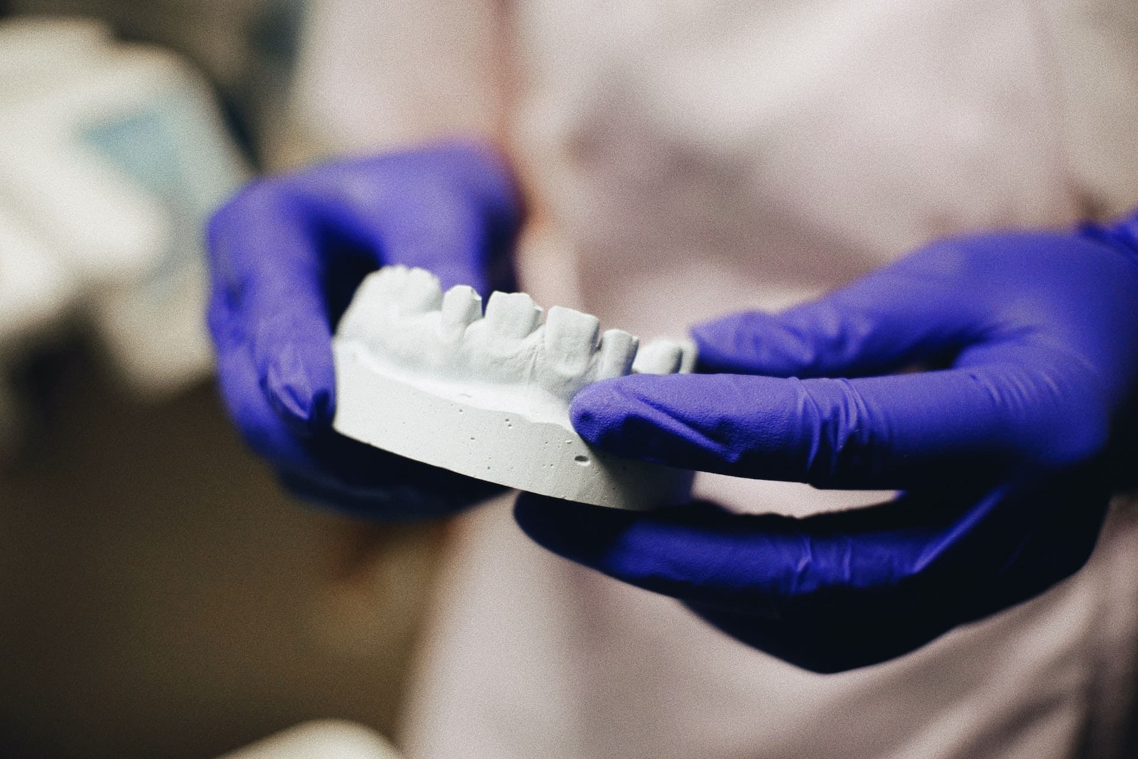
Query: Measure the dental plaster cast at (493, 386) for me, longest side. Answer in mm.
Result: 58 millimetres, roughly.
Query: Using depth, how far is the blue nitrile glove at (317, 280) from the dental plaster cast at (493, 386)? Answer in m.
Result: It's about 0.076 metres.
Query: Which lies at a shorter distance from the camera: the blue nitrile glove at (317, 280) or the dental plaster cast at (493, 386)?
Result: The closer one is the dental plaster cast.
